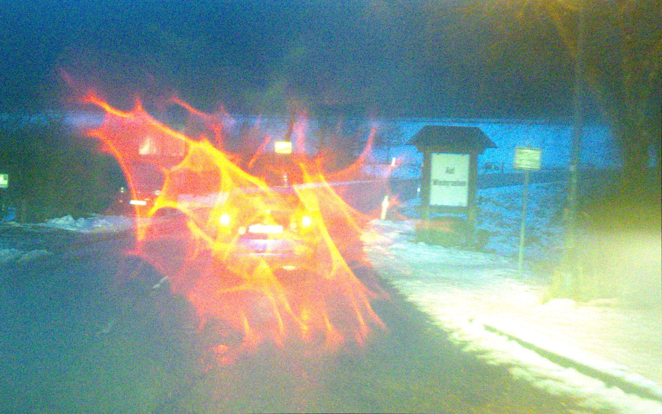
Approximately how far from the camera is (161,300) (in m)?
15.2

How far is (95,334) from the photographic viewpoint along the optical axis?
12.0m

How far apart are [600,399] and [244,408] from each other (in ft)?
8.66

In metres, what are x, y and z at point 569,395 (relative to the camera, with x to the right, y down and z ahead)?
(1.80, 1.43, 8.83)

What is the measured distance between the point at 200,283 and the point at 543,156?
587 cm

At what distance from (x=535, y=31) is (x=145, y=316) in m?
9.30

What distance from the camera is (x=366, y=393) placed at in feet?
29.0

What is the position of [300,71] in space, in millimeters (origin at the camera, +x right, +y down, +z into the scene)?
(-1607, -7520, 68182)

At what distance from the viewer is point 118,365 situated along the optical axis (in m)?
10.0

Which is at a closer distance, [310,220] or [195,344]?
[195,344]

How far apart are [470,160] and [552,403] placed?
775 inches

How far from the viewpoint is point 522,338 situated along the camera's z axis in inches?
446

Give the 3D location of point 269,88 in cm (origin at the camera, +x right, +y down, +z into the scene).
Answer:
(-341, -657, 6819)

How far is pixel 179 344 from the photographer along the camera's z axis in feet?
37.3

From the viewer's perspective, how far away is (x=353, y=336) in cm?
1215

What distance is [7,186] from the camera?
93.5 ft

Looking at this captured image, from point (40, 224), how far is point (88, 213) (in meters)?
5.78

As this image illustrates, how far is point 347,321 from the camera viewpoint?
1365 centimetres

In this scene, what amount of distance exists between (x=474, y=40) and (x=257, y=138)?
4768 centimetres

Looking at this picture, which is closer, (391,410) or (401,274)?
(391,410)

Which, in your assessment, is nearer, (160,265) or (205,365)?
(205,365)

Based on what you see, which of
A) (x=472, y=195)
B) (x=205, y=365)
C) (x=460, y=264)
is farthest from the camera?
(x=472, y=195)

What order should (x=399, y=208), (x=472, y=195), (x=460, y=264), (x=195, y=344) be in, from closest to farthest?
(x=195, y=344) < (x=460, y=264) < (x=472, y=195) < (x=399, y=208)
